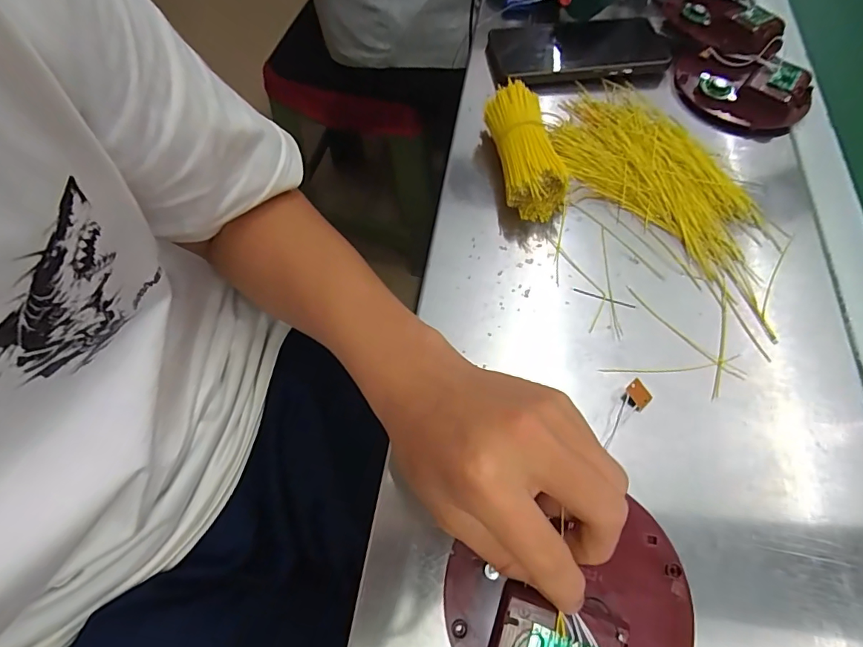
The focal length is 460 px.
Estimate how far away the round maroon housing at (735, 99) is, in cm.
40.9
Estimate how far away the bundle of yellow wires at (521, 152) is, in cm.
36.5
